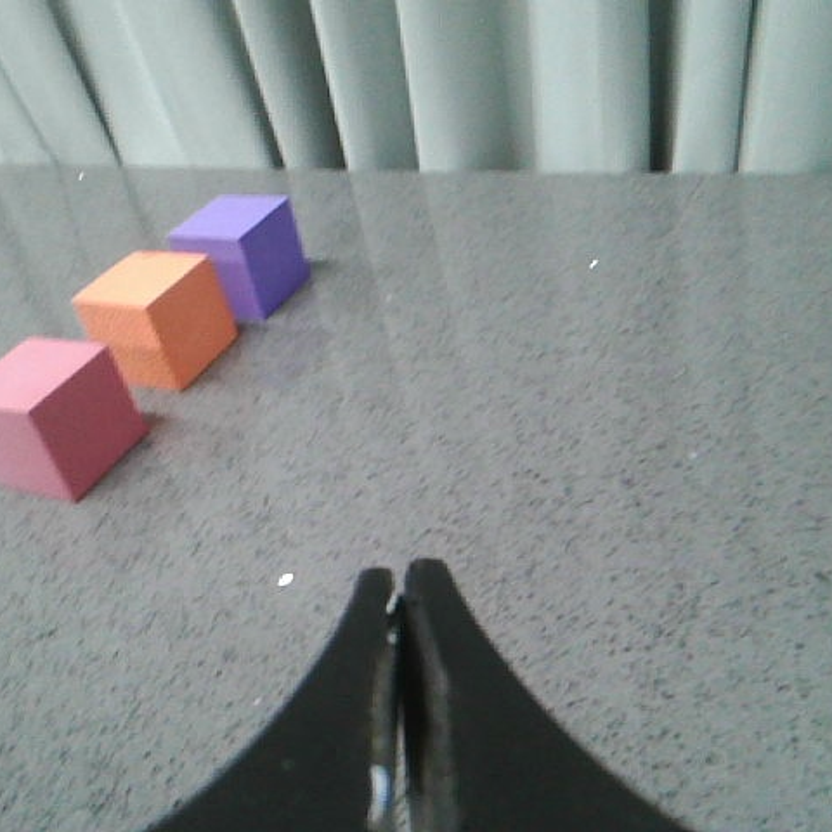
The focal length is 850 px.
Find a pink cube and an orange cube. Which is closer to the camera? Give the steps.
Pink cube: pixel (49, 415), depth: about 42.3 cm
Orange cube: pixel (156, 307), depth: about 48.7 cm
Comparison: 42.3 < 48.7
Answer: pink cube
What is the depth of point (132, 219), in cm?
75.9
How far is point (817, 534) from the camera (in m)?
0.333
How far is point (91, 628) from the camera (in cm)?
37.0
